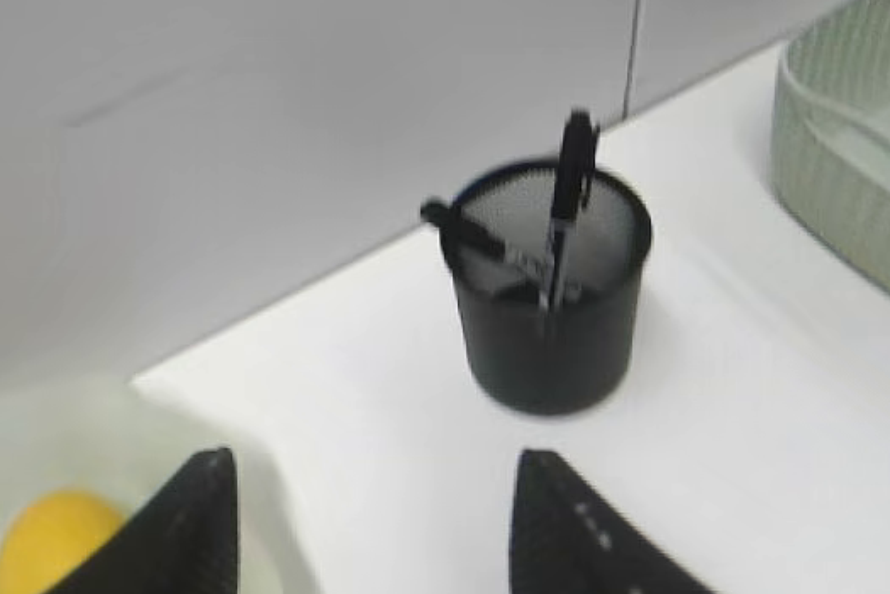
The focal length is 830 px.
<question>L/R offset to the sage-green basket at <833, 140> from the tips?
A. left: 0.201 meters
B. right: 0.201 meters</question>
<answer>B</answer>
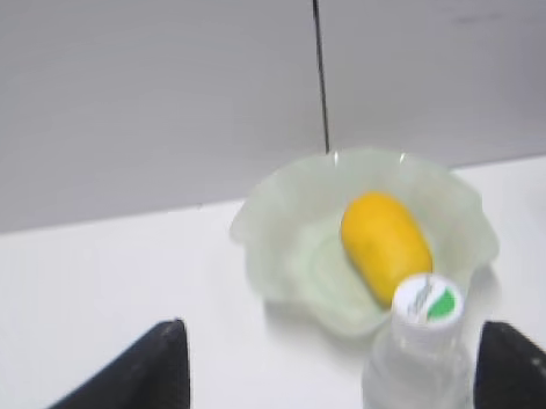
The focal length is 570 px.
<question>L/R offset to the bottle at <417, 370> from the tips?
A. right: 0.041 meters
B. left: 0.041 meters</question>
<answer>A</answer>
